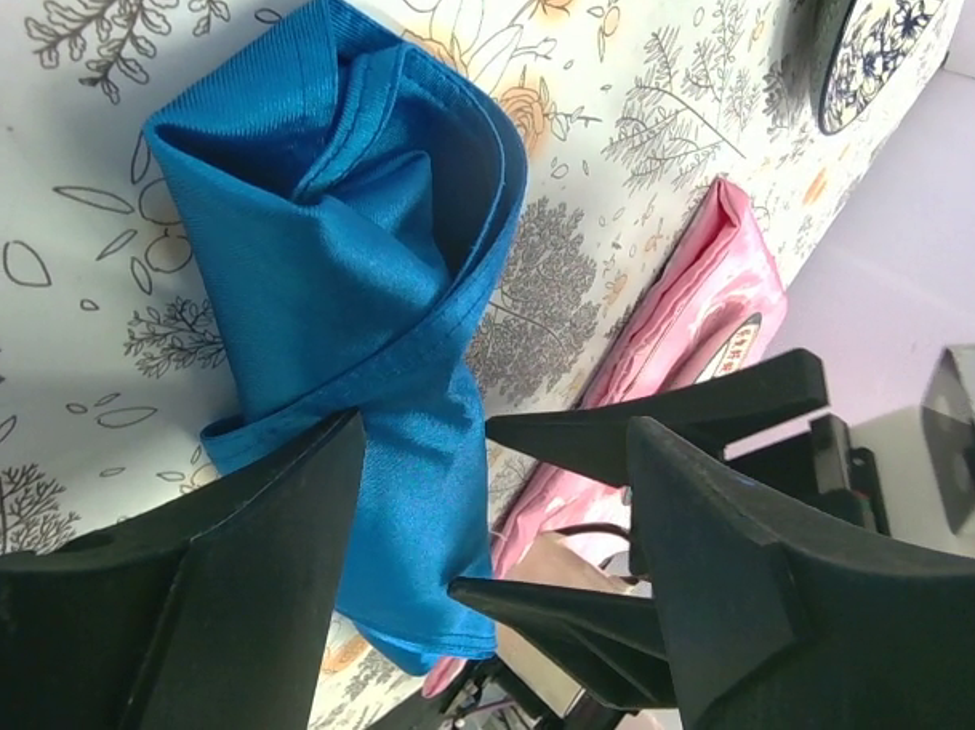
<question>The distance from the gripper fingertips to the cloth seen at 345,178 is what?
A: 2.6 in
B: 5.5 in
C: 24.9 in
D: 11.7 in</question>
<answer>A</answer>
